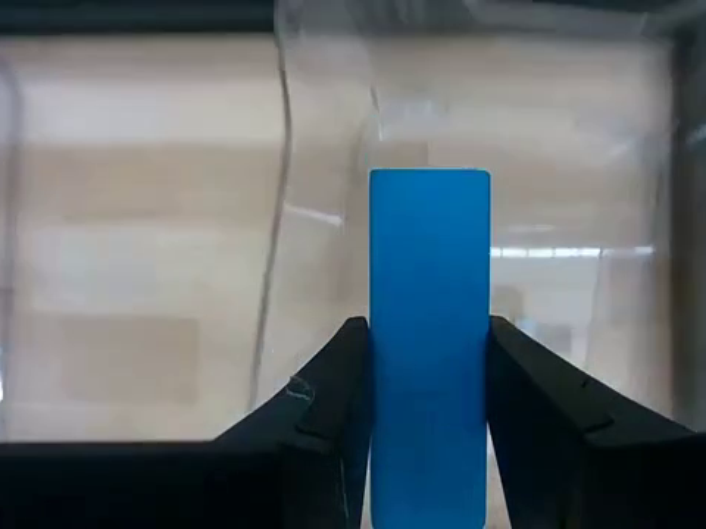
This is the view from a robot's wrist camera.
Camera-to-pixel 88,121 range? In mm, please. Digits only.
249
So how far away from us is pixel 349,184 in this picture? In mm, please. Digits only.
229
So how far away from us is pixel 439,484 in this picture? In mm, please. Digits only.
89
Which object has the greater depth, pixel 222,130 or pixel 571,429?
pixel 222,130
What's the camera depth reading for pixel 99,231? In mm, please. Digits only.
247
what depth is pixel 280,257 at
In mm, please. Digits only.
234
